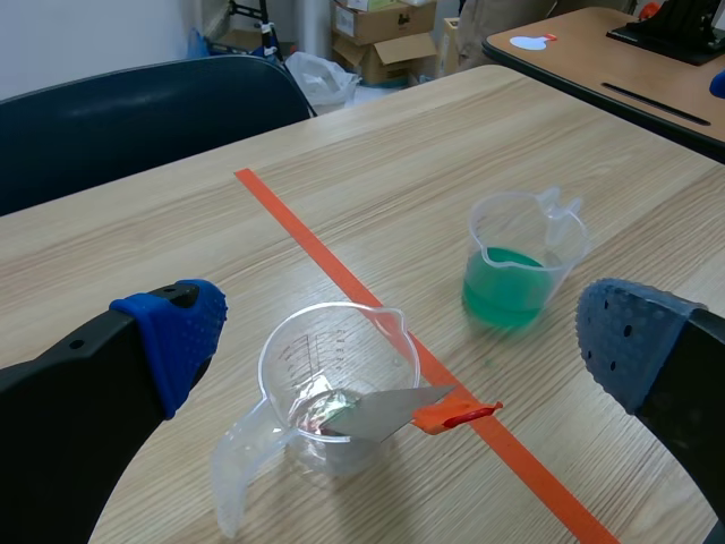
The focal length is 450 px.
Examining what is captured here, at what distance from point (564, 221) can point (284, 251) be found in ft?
0.84

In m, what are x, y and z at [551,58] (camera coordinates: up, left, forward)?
(0.412, -0.343, 0.814)

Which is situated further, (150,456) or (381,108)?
(381,108)

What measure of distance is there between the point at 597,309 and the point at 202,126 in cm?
58.1

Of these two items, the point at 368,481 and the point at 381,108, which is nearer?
the point at 368,481

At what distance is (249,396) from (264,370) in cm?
9.0

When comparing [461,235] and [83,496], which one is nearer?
[83,496]

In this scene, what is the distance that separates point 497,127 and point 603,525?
0.51m

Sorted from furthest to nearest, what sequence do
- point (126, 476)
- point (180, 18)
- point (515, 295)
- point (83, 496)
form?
point (180, 18) > point (515, 295) > point (126, 476) > point (83, 496)

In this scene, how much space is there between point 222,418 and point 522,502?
21.3cm

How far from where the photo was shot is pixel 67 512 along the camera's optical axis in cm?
7.0

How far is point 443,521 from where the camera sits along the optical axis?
0.28 meters

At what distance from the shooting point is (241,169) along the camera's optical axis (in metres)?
0.53

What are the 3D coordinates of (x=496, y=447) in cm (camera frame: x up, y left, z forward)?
(-11.8, -9.3, 31.4)

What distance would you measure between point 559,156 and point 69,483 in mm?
625

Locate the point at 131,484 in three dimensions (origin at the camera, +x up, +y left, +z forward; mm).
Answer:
(-132, 151, 286)

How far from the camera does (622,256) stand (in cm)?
45.5

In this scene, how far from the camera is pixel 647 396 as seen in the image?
8.6cm

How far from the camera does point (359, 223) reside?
472 millimetres

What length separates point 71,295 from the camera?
38.9 centimetres

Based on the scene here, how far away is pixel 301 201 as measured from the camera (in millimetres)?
494

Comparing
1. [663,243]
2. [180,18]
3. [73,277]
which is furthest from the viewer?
[180,18]

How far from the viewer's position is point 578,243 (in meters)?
0.35
